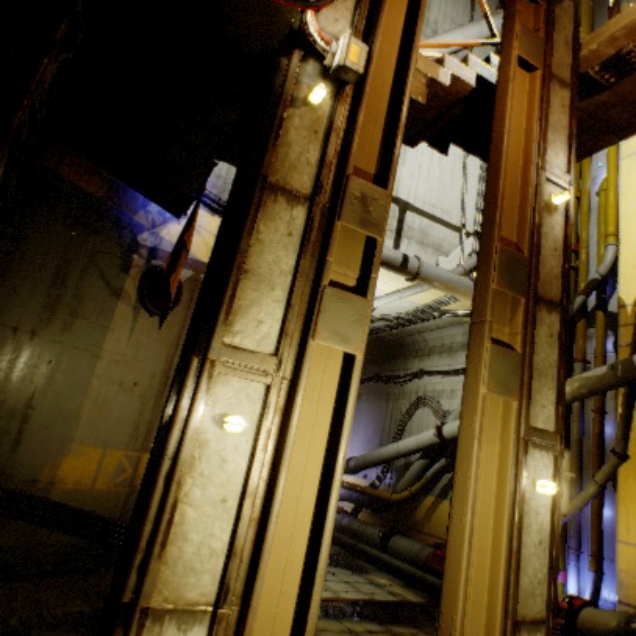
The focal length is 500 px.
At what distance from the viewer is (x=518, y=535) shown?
446 centimetres

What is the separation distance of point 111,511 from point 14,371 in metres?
2.65

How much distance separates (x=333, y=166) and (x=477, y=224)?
926cm

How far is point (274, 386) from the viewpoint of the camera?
3724mm

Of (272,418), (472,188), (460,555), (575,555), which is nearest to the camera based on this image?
(272,418)

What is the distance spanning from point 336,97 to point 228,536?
3647mm

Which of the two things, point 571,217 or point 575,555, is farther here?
point 575,555

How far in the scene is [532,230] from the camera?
5.24 meters

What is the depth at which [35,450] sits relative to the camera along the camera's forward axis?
6865 mm

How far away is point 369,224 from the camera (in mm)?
4250

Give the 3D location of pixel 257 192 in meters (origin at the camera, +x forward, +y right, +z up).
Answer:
(3.89, -0.46, 0.99)

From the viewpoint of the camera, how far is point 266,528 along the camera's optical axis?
355cm

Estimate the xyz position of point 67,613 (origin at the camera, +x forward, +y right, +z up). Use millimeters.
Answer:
(7101, -3203, -3801)

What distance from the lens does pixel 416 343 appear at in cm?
1823

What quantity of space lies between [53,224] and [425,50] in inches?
354

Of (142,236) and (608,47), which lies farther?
(142,236)

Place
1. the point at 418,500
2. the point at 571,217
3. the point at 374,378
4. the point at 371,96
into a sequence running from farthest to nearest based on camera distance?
the point at 374,378 → the point at 418,500 → the point at 571,217 → the point at 371,96

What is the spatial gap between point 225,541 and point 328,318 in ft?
5.57

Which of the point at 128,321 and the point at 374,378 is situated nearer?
the point at 128,321

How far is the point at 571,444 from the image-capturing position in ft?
38.9

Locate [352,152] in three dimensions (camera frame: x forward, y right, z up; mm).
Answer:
(4307, 314, 1470)

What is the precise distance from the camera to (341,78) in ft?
14.5

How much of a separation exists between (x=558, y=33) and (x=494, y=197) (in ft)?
9.69
